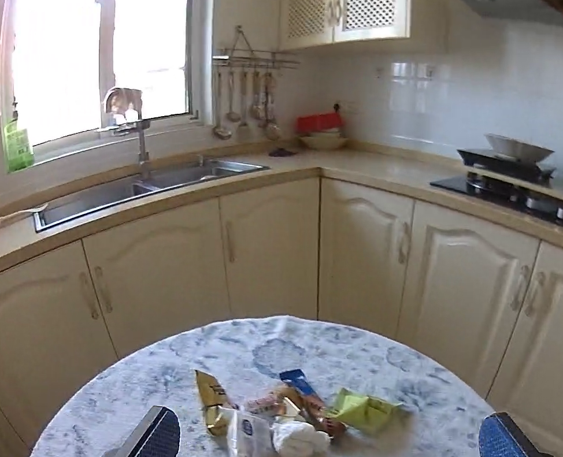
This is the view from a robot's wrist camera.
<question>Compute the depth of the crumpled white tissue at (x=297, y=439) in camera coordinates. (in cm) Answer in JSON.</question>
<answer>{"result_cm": 30.2}</answer>
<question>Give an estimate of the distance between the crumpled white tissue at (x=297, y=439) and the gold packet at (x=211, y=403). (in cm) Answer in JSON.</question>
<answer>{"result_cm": 10.7}</answer>
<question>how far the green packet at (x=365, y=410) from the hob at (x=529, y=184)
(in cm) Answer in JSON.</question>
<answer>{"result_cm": 90.4}</answer>
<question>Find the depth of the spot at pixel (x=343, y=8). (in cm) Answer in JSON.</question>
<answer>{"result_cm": 138.9}</answer>
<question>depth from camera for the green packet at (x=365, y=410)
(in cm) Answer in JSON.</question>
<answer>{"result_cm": 34.0}</answer>
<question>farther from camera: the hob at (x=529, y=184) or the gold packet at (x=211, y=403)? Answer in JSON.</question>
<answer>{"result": "hob"}</answer>
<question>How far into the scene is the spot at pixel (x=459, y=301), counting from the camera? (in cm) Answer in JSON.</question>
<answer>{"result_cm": 108.0}</answer>
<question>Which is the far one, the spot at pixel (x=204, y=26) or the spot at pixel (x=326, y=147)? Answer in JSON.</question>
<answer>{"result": "spot at pixel (x=326, y=147)"}</answer>
